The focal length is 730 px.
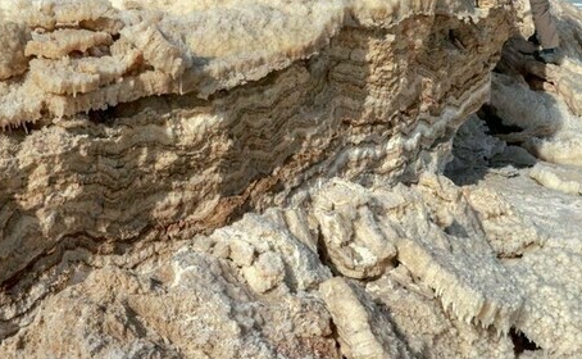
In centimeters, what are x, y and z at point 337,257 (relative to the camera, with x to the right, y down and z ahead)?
(23, 39, 365)

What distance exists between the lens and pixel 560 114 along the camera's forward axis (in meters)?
7.43

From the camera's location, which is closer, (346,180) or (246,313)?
(246,313)

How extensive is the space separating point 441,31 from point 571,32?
577 centimetres

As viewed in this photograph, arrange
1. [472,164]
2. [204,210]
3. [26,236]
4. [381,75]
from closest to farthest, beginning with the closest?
[26,236], [204,210], [381,75], [472,164]

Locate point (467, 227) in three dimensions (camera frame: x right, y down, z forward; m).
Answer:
(1.03, 0.28, 4.36)

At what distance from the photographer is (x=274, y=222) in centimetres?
356

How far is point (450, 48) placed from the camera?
16.5ft

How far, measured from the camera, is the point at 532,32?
8.41m

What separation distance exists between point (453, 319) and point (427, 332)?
0.19 metres

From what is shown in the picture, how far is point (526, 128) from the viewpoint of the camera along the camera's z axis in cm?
728

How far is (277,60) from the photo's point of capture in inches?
135

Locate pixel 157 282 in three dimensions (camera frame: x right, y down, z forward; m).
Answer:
(-0.58, 0.45, 3.14)

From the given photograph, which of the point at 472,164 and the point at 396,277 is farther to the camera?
the point at 472,164

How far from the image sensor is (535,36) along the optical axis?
852 centimetres

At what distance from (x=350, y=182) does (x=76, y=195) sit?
173 cm

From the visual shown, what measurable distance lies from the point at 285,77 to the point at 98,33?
3.29 ft

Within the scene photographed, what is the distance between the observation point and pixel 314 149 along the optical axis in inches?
154

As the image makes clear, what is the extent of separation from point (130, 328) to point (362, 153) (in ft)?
6.29

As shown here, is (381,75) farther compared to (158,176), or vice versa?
(381,75)

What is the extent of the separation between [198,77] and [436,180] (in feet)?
6.45

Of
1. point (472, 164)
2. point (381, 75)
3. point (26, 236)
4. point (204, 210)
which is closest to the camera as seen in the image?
point (26, 236)

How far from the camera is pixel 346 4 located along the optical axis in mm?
3788
